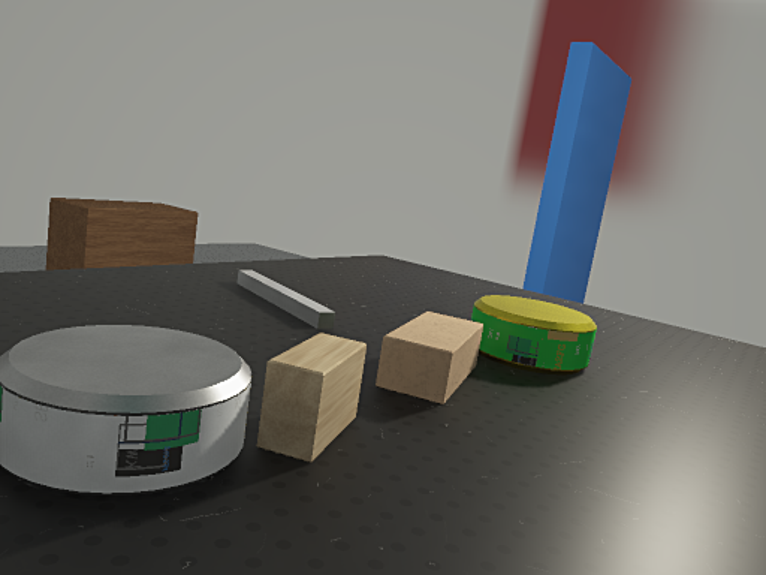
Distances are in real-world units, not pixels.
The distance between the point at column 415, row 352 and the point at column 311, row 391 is 0.101 m.
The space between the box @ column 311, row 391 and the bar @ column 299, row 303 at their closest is 0.143 m.
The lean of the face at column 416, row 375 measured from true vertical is 0°.
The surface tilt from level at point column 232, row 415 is 90°.
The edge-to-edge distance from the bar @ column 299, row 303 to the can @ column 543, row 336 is 0.096 m.
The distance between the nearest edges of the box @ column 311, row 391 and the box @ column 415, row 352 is 0.047 m.
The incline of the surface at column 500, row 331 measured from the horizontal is 90°.
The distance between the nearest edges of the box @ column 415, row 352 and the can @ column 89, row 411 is 0.097 m.
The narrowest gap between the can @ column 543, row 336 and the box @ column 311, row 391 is 0.155 m.
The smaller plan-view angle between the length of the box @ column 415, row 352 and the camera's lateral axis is 70°.
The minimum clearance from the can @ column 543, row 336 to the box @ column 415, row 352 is 0.021 m.
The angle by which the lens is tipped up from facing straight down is 80°.
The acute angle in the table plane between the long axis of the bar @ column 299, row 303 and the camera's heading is 38°.
